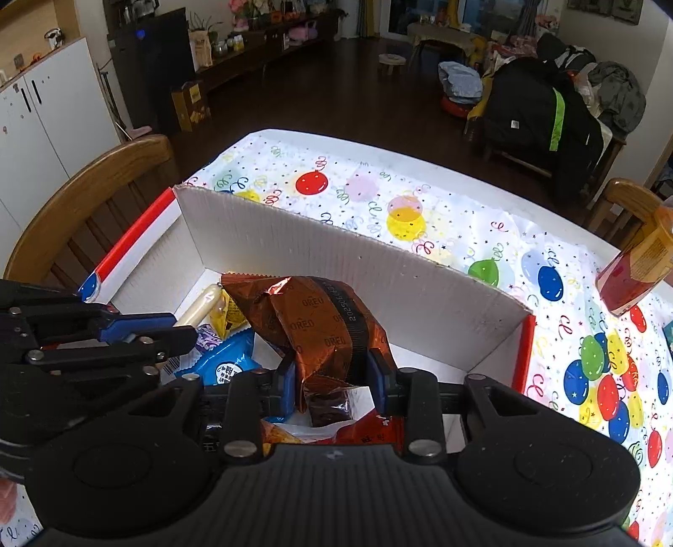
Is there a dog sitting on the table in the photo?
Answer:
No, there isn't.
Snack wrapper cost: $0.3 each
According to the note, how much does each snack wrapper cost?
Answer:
$0.3 each
Which one's further back, the balloon-print birthday cloth at [483, 236] or the open white cardboard box at [320, 257]?
Answer:
the balloon-print birthday cloth
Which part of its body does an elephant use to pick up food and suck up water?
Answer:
An elephant uses its trunk.
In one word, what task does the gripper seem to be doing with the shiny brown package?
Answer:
Grasping
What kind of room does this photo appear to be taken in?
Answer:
A home living or dining area
